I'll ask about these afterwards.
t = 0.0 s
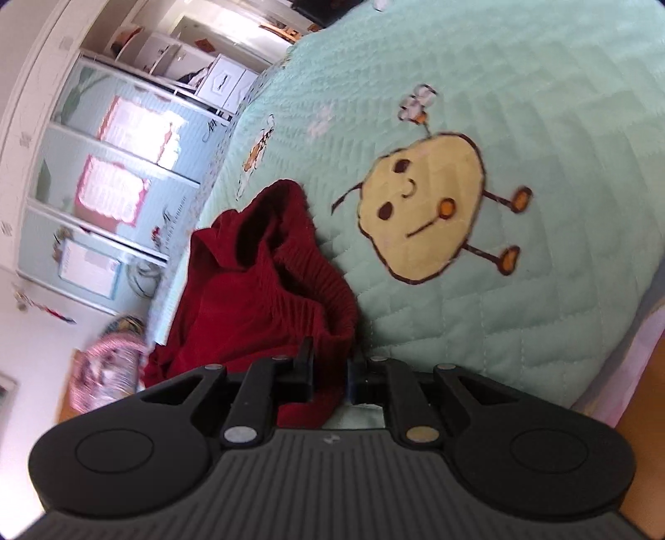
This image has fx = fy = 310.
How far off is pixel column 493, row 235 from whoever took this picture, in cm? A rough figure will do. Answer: 11cm.
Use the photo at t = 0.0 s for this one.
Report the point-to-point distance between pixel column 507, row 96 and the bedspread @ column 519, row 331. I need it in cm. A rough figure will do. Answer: 11cm.
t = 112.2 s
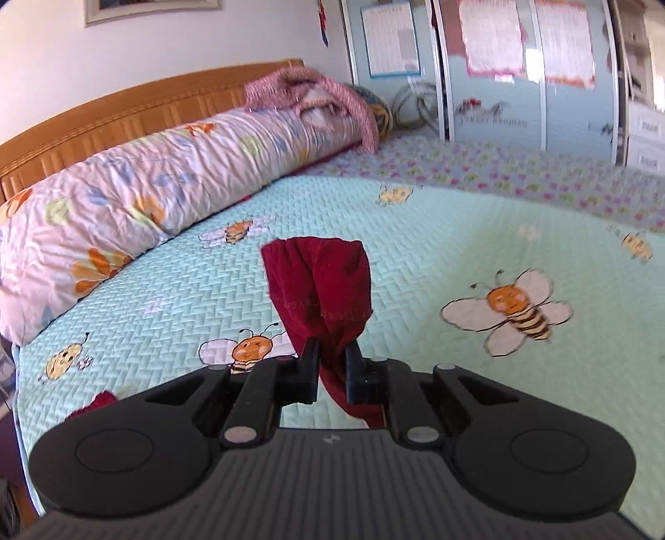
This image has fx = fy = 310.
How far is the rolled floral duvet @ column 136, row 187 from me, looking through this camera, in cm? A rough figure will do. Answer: 62cm.
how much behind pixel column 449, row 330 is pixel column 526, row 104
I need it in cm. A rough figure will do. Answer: 117cm.
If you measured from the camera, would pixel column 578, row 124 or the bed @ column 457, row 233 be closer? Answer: The bed @ column 457, row 233.
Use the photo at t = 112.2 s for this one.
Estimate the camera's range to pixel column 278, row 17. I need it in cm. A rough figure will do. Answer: 135cm.
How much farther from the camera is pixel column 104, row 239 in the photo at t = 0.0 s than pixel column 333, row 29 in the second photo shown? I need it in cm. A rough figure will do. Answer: 33cm.
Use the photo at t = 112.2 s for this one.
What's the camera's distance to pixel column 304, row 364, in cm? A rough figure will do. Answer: 10cm.
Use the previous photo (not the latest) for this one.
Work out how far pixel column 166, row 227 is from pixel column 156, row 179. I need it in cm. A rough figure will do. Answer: 41cm.
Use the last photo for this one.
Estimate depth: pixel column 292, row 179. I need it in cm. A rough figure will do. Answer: 95cm.
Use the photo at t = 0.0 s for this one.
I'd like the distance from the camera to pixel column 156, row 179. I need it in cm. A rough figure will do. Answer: 206cm.
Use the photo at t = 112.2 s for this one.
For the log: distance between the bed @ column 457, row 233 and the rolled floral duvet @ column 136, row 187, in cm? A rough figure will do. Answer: 72cm.
